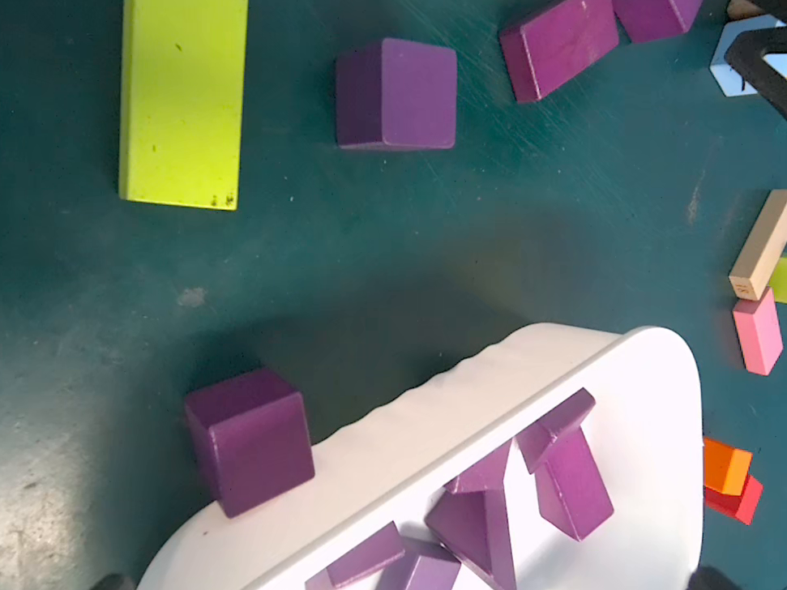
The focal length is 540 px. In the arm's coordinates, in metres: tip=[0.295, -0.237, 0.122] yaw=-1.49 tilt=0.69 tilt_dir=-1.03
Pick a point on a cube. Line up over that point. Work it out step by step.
Cube: at (250, 442)
Going straight down, the gripper lands at: (245, 419)
Offset right in the picture ≈ 0.002 m
Offset up in the picture ≈ -0.006 m
Picture right, in the arm's axes = (cos(yaw), sin(yaw)) = (cos(-1.49), sin(-1.49)) = (0.081, -0.997)
Picture up, in the arm's axes = (-sin(yaw), cos(yaw)) = (0.997, 0.081)
Move = offset right × picture right + offset up × picture up = 0.002 × (0.081, -0.997) + (-0.006) × (0.997, 0.081) = (-0.006, -0.002) m
Goal = tip + move = (0.295, -0.237) + (-0.006, -0.002) = (0.289, -0.239) m
Distance to move = √((-0.006)² + (-0.002)²) = 0.006 m
Lined up already (within 0.02 m)? 0.006 < 0.02, so yes
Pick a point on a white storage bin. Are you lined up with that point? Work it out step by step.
White storage bin: at (608, 588)
Going straight down, the gripper lands at: (245, 419)
Offset right in the picture ≈ 0.181 m
Offset up in the picture ≈ -0.132 m
Picture right, in the arm's axes = (cos(yaw), sin(yaw)) = (cos(-1.49), sin(-1.49)) = (0.081, -0.997)
Picture up, in the arm's axes = (-sin(yaw), cos(yaw)) = (0.997, 0.081)
Move = offset right × picture right + offset up × picture up = 0.181 × (0.081, -0.997) + (-0.132) × (0.997, 0.081) = (-0.117, -0.191) m
Goal = tip + move = (0.295, -0.237) + (-0.117, -0.191) = (0.178, -0.428) m
Distance to move = √((-0.117)² + (-0.191)²) = 0.224 m
Lined up (within 0.02 m)? 0.224 ≥ 0.02, so no
